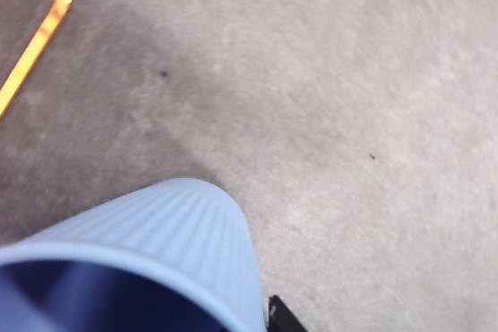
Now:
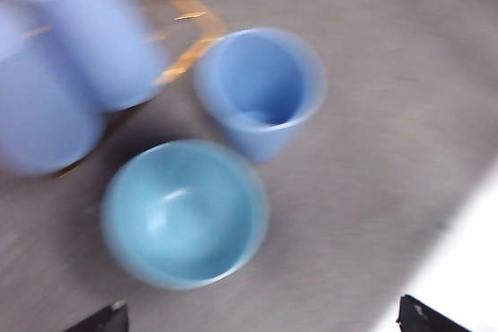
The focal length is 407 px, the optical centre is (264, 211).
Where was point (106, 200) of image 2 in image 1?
out of view
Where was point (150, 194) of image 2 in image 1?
out of view
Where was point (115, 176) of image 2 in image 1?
out of view
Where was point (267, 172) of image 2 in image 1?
hidden
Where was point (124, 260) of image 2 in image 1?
out of view
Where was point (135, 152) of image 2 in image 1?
out of view
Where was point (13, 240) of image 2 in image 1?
out of view
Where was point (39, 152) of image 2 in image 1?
out of view
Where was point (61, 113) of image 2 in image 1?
out of view
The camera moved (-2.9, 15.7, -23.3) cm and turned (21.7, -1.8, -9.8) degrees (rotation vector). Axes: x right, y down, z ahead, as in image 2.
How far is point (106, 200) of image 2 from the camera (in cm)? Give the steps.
Same point in image 1: out of view, so can't triangulate
Depth by eye ~ 38.2 cm
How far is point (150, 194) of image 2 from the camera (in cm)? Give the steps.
Same point in image 1: out of view, so can't triangulate
Depth by eye ~ 36.1 cm
